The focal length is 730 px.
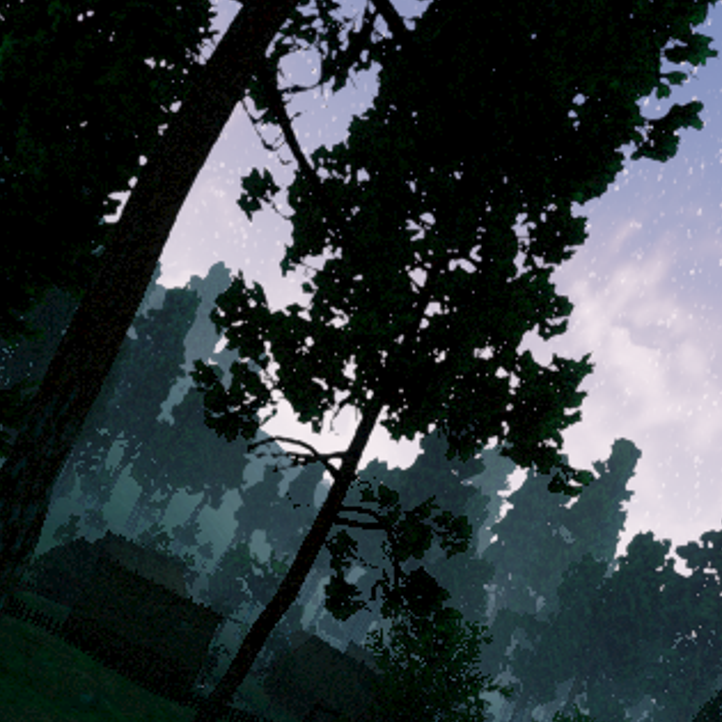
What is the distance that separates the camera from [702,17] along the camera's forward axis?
14.3 m

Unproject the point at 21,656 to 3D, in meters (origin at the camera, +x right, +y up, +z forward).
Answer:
(-21.44, -18.65, 41.75)

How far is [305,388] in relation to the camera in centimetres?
1715

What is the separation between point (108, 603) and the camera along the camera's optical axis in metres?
60.8

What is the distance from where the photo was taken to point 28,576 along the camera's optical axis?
73049 millimetres

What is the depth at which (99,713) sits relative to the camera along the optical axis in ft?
132

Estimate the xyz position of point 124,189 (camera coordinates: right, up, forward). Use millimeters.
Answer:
(-5080, 3498, 15900)

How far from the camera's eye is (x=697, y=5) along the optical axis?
13.9m

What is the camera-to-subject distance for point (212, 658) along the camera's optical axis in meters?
66.5

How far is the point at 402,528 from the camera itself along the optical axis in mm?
20585

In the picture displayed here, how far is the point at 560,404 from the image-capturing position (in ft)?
61.7
